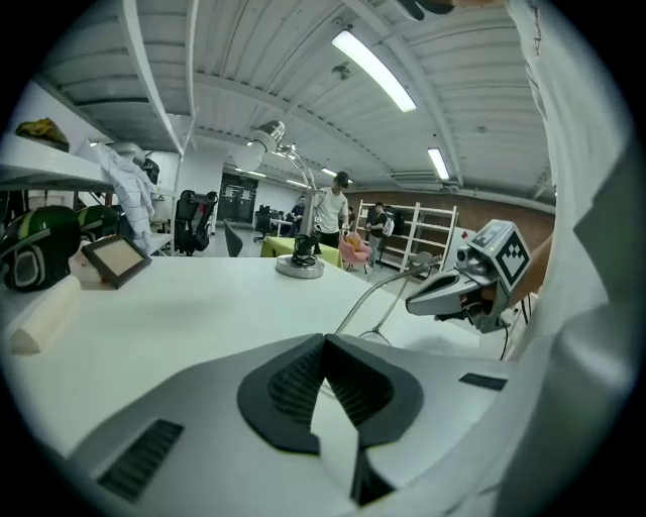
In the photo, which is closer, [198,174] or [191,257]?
[191,257]

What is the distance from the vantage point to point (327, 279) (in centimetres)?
43.9

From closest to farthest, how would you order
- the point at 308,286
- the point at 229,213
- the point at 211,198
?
the point at 308,286, the point at 211,198, the point at 229,213

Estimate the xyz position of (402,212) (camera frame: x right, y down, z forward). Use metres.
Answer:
(2.430, -1.301, 4.213)

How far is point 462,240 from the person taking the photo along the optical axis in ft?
9.256

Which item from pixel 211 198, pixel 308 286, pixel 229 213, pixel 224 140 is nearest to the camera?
pixel 308 286

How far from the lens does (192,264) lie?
0.339 m

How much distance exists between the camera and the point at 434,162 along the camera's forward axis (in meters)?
2.230

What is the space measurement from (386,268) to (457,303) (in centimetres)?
433.1

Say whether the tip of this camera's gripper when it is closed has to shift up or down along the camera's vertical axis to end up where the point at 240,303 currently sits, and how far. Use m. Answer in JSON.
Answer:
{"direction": "down", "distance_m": 0.031}

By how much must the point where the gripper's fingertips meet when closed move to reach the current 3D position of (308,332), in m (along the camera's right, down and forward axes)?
(-0.028, 0.061, 0.101)

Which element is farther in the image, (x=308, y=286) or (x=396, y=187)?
(x=396, y=187)

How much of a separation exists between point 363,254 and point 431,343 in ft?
9.924

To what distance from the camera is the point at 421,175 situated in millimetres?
3434

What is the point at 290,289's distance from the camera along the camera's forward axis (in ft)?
1.108

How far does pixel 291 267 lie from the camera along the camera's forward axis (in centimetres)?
41.3

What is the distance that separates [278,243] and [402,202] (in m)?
4.350

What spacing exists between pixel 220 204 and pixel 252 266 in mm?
5496

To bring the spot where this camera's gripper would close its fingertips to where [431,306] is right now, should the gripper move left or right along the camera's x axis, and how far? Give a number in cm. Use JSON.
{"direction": "right", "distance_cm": 14.0}

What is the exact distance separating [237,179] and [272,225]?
217.3cm

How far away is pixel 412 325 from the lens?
257mm

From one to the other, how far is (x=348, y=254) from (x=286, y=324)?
2.900 meters

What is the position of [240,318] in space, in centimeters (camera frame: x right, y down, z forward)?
(-12.3, 9.6, 20.6)

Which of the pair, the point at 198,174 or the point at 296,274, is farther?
the point at 198,174

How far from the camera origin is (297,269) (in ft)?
1.350

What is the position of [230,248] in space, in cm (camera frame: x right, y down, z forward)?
(-78.9, -5.7, 120.2)

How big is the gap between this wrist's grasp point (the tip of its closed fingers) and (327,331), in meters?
0.127
